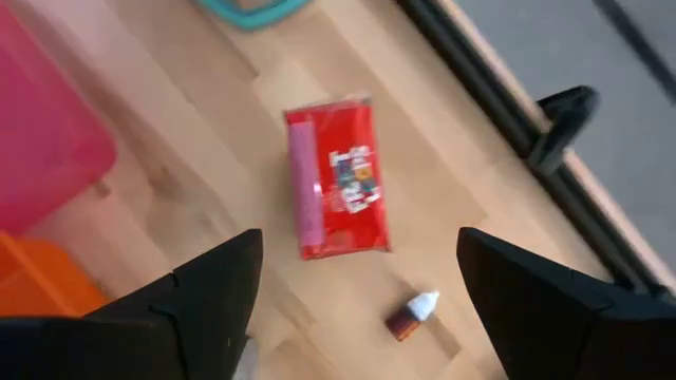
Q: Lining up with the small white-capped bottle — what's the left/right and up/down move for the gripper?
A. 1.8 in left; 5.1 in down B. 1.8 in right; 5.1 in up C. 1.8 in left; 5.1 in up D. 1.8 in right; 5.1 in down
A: D
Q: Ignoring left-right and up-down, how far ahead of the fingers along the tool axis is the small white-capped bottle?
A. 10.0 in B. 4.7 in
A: B
